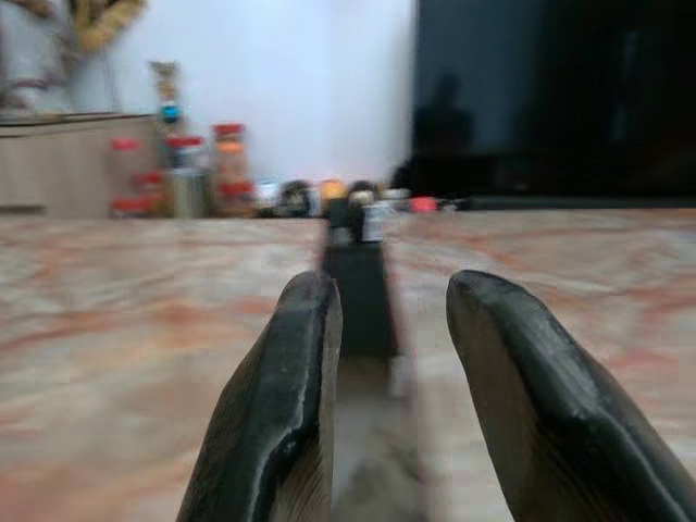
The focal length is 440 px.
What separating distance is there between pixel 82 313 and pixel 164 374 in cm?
17.1

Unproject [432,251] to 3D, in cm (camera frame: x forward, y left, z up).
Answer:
(66.1, -13.1, 0.9)

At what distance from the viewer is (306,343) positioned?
0.217ft

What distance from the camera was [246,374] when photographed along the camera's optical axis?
64mm

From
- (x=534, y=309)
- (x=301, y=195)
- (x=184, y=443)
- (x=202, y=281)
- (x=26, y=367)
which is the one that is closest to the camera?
(x=534, y=309)

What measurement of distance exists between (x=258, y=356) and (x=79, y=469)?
0.277 meters

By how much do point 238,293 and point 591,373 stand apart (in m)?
0.475

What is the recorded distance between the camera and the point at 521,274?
0.547 meters

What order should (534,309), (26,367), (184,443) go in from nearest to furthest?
1. (534,309)
2. (184,443)
3. (26,367)

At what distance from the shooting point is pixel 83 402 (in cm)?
32.8

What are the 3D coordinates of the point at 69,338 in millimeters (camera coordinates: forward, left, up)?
(417, 264, -77)

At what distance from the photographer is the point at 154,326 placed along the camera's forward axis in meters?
0.437

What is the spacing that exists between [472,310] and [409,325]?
1.156 ft

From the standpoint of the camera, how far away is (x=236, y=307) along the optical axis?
18.67 inches

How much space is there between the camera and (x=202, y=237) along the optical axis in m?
0.808

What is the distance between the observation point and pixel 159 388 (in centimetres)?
34.2

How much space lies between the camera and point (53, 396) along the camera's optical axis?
33.5 centimetres

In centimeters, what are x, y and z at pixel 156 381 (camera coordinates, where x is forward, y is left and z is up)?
(35.1, 15.2, -9.9)

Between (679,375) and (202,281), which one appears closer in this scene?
(679,375)

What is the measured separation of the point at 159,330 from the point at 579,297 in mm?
445

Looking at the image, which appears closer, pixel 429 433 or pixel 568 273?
pixel 429 433

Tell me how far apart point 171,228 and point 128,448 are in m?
0.629

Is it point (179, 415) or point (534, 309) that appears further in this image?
point (179, 415)
